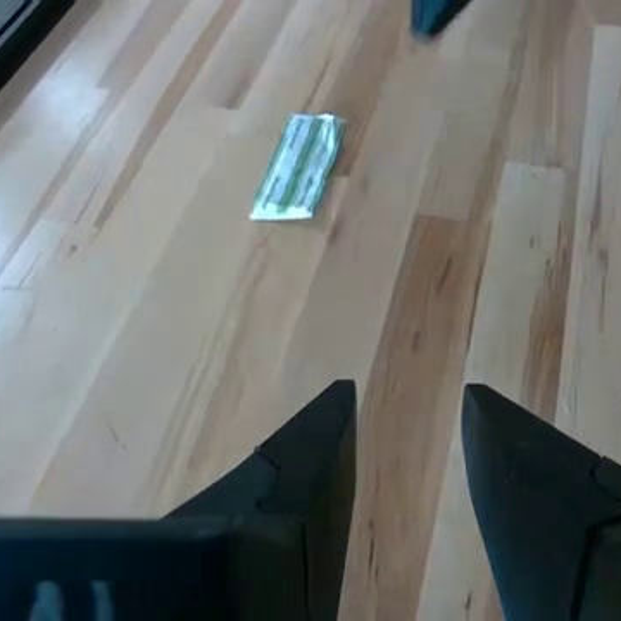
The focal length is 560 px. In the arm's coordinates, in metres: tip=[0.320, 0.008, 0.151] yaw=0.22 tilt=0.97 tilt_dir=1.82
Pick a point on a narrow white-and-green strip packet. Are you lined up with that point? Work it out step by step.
Narrow white-and-green strip packet: at (288, 195)
Where the gripper would land if lowered straight down: (412, 570)
Offset right in the image ≈ -0.064 m
Offset up in the image ≈ 0.205 m
Image right, in the arm's axes = (cos(yaw), sin(yaw)) = (cos(0.22), sin(0.22)) = (0.976, 0.218)
Image up, in the arm's axes = (-sin(yaw), cos(yaw)) = (-0.218, 0.976)
Move = offset right * image right + offset up * image up = -0.064 * (0.976, 0.218) + 0.205 * (-0.218, 0.976) = (-0.107, 0.186) m
Target = tip + move = (0.320, 0.008) + (-0.107, 0.186) = (0.213, 0.194) m
Distance to move = sqrt((-0.107)^2 + 0.186^2) = 0.215 m
Lined up (within 0.02 m)? 0.215 >= 0.02, so no
